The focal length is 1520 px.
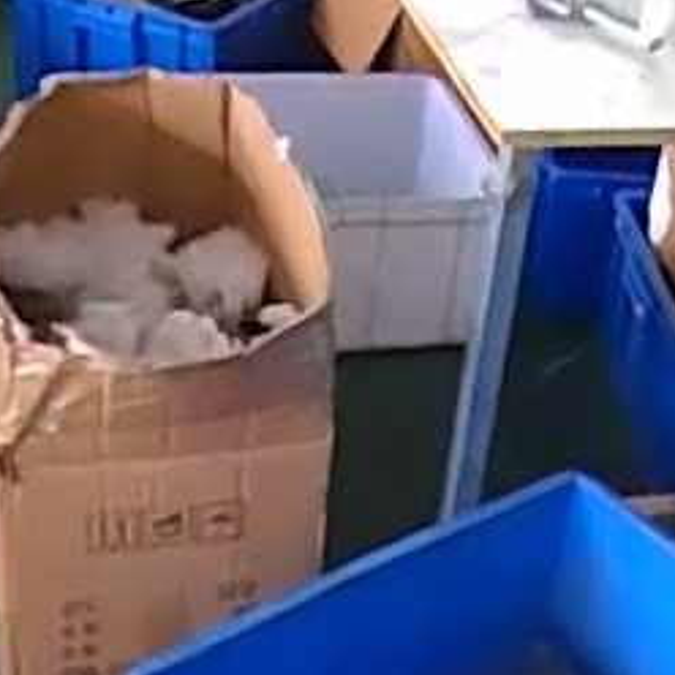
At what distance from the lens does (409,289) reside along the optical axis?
2096 mm

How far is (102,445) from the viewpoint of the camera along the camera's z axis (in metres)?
1.37

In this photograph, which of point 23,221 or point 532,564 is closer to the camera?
point 532,564

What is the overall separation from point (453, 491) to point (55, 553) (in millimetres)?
385

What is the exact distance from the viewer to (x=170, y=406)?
52.79 inches

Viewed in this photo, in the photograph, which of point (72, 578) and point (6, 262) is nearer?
point (72, 578)

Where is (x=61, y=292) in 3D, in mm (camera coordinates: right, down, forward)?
(-305, -51, 1726)

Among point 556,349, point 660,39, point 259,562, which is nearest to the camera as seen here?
point 660,39

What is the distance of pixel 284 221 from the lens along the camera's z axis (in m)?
1.66

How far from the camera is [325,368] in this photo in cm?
136.0

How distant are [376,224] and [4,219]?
495mm

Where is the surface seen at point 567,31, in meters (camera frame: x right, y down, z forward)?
(0.207, -0.276, 1.347)

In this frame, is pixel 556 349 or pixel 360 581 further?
pixel 556 349

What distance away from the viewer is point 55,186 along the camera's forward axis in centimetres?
176.8

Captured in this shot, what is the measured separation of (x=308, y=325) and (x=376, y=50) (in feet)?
3.71

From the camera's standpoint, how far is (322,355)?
1.35m

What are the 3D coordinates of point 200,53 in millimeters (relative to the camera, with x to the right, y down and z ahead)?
(-215, -446, 2394)

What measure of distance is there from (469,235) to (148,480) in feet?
2.49

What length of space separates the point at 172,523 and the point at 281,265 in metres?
0.35

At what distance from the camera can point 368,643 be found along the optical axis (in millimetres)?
1441

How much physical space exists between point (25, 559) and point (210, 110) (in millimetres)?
583

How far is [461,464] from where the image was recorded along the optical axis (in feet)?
5.01

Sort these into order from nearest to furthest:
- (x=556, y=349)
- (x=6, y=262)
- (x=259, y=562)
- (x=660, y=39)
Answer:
(x=660, y=39) < (x=259, y=562) < (x=6, y=262) < (x=556, y=349)
